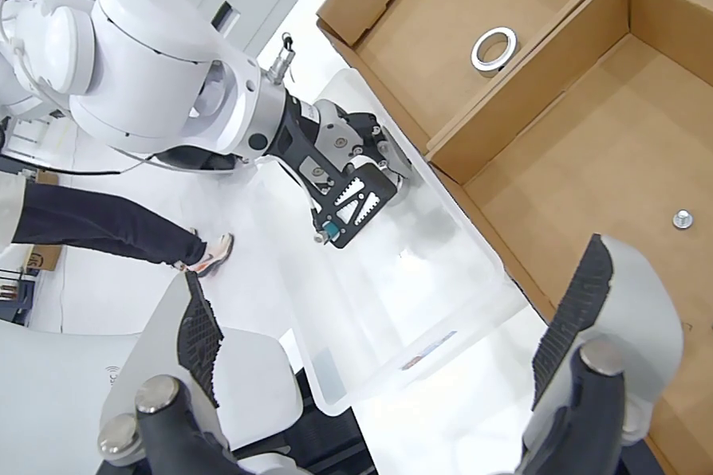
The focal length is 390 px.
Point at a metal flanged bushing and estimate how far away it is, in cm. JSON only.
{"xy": [499, 35], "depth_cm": 39.9}
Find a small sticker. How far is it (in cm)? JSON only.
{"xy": [453, 333], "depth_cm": 32.4}
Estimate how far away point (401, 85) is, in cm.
48.3
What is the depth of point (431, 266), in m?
0.400
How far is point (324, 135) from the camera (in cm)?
34.5
